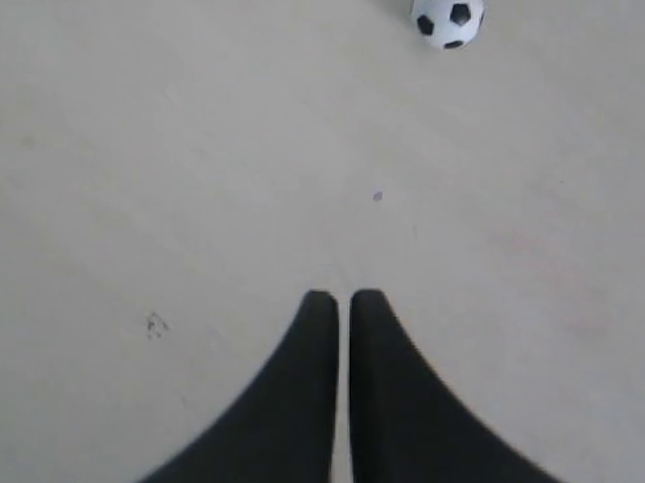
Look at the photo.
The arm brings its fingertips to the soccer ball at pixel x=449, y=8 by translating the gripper 4.9cm right, 3.3cm up and 21.2cm forward.
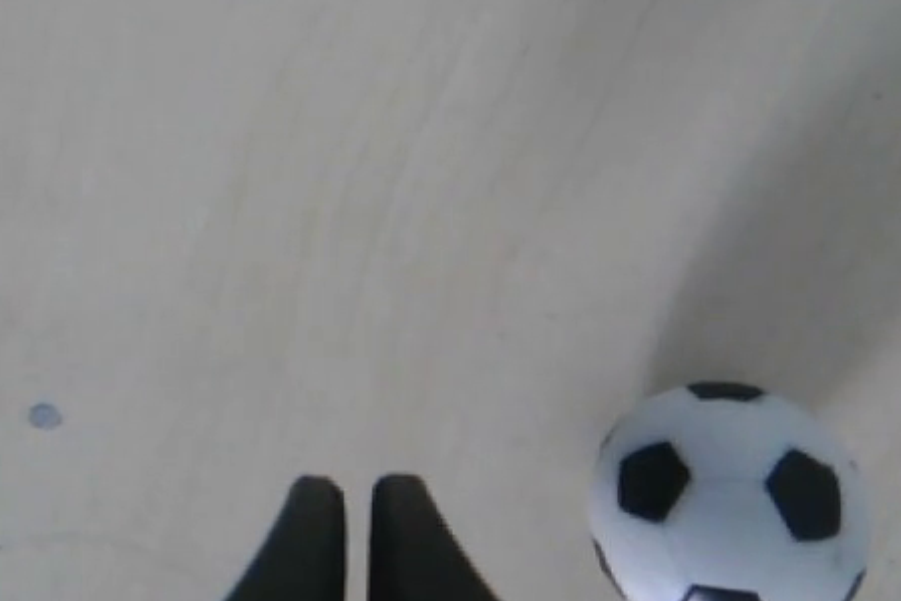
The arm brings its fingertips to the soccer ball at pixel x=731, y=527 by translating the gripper 4.4cm right, 0.3cm up and 0.1cm back.
